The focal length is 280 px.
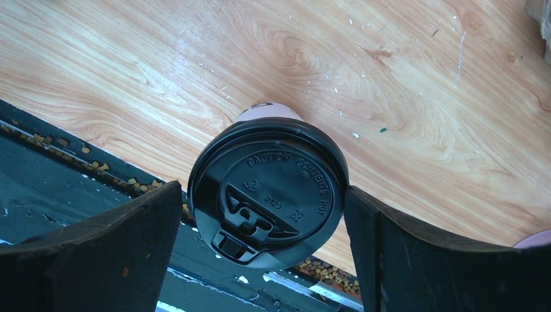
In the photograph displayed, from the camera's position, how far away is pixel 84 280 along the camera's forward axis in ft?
0.237

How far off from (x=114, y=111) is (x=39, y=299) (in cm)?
21.6

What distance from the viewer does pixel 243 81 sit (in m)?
0.237

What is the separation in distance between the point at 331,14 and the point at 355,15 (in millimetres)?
20

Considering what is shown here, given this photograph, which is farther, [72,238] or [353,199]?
[353,199]

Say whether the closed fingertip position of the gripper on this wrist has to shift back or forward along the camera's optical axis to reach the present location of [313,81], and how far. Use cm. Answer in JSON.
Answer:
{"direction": "forward", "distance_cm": 8.9}

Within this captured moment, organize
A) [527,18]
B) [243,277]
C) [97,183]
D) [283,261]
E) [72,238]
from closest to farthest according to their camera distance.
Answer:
[72,238], [283,261], [527,18], [97,183], [243,277]

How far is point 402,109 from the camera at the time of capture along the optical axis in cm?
24.8

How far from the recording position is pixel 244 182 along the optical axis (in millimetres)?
134

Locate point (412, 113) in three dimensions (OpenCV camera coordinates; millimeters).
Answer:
(126, -37, 250)

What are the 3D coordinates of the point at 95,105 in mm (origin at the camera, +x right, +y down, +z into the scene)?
(-156, -43, 243)

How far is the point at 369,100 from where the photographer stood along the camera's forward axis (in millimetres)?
245

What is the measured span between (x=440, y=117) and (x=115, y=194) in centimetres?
32.1

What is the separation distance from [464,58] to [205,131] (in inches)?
9.11

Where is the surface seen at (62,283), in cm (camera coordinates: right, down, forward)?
(-4.9, 3.0, 6.4)

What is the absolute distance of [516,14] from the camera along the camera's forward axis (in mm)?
220

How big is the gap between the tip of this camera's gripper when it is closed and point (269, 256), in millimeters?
37

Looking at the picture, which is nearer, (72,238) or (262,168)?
(72,238)

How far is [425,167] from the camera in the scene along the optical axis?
27.1cm

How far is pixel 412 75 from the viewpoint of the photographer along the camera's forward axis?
0.237m

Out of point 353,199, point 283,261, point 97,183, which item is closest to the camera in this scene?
point 353,199

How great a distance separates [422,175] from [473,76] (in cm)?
9.9

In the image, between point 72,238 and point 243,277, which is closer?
point 72,238

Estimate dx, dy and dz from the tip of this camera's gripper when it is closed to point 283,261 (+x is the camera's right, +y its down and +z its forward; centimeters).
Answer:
(1.2, 4.1, 0.3)

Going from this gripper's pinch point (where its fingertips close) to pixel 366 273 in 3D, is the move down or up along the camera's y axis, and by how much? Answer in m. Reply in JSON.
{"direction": "down", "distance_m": 0.028}

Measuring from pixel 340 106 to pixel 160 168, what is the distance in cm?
17.9

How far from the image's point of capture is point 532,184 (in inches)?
11.06
